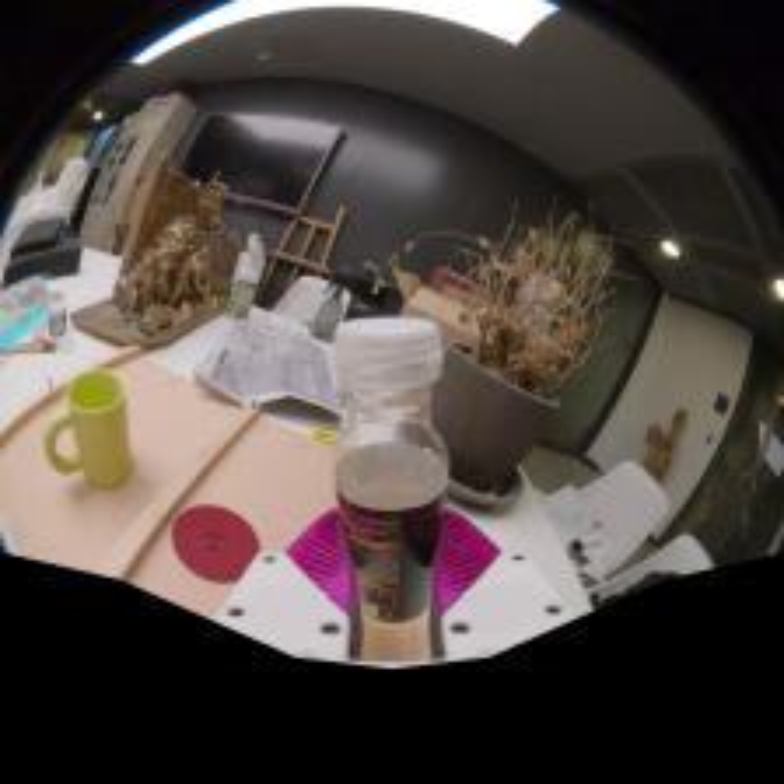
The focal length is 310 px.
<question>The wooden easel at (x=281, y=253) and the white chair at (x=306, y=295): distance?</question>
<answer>Around 0.748m.</answer>
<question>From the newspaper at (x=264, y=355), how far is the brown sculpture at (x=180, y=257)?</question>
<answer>Around 0.330m.</answer>
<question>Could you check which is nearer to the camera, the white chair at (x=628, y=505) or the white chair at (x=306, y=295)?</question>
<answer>The white chair at (x=628, y=505).</answer>
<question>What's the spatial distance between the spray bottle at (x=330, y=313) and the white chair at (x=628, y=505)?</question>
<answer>Around 1.359m.</answer>
